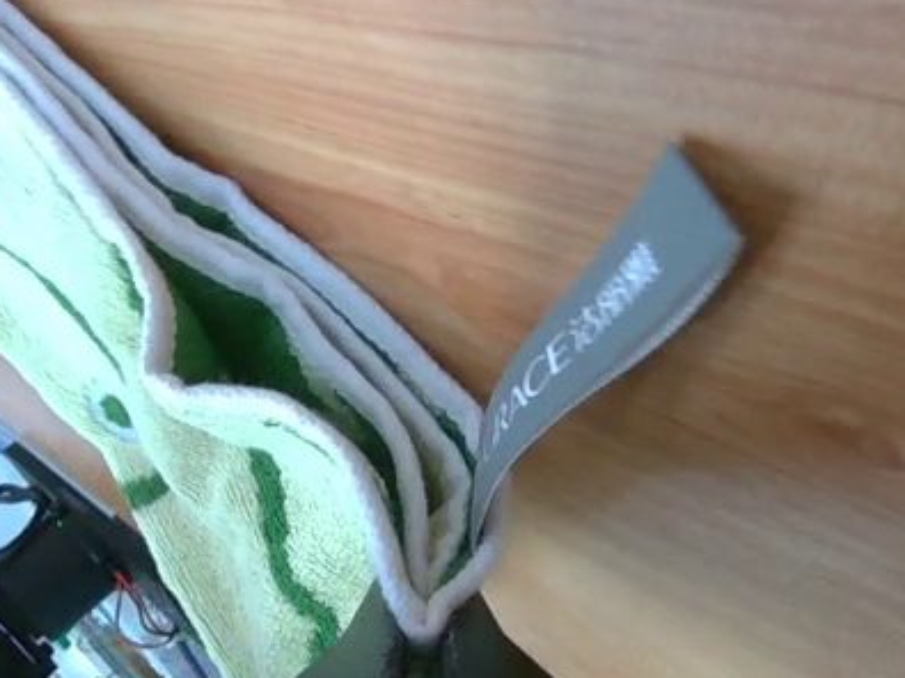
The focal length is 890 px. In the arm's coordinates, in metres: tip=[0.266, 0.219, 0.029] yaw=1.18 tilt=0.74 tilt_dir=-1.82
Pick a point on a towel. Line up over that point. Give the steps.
Towel: at (287, 440)
Spot straight below the gripper: (502, 509)
Gap right in the image ≈ -0.026 m
Gap up in the image ≈ 0.021 m
Image right, in the arm's axes = (cos(yaw), sin(yaw)) = (cos(1.18), sin(1.18)) = (0.381, 0.925)
Image up, in the arm's axes = (-sin(yaw), cos(yaw)) = (-0.925, 0.381)
Move = gap right × image right + gap up × image up = -0.026 × (0.381, 0.925) + 0.021 × (-0.925, 0.381) = (-0.029, -0.016) m
Goal = tip + move = (0.266, 0.219) + (-0.029, -0.016) = (0.237, 0.203) m
Distance to move = √((-0.029)² + (-0.016)²) = 0.033 m
Already lined up (within 0.02 m)? 0.033 ≥ 0.02, so no
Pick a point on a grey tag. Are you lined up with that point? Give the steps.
Grey tag: at (663, 262)
Spot straight below the gripper: (502, 509)
Gap right in the image ≈ 0.018 m
Gap up in the image ≈ 0.074 m
Image right, in the arm's axes = (cos(yaw), sin(yaw)) = (cos(1.18), sin(1.18)) = (0.381, 0.925)
Image up, in the arm's axes = (-sin(yaw), cos(yaw)) = (-0.925, 0.381)
Move = gap right × image right + gap up × image up = 0.018 × (0.381, 0.925) + 0.074 × (-0.925, 0.381) = (-0.062, 0.045) m
Goal = tip + move = (0.266, 0.219) + (-0.062, 0.045) = (0.204, 0.264) m
Distance to move = √((-0.062)² + 0.045²) = 0.077 m
Lined up (within 0.02 m)? 0.077 ≥ 0.02, so no
